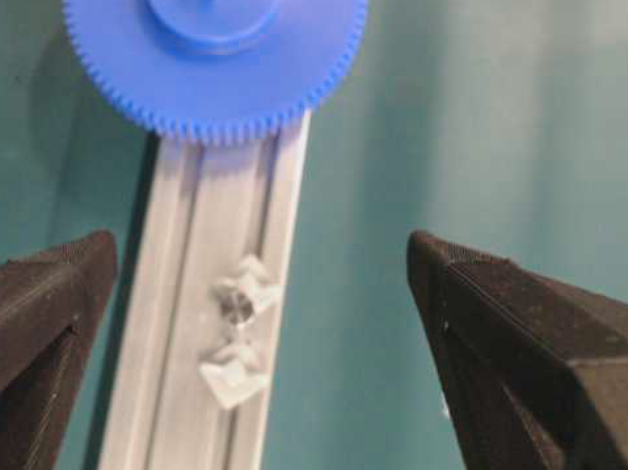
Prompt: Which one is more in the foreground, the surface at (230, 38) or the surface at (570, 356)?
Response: The surface at (570, 356)

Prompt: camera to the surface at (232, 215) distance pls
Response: 325 millimeters

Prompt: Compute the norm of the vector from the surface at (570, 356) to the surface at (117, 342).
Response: 254 millimeters

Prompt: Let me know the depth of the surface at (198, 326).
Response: 314 millimeters

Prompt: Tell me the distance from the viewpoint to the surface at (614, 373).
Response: 95 millimeters

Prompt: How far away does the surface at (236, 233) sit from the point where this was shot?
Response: 323 millimeters

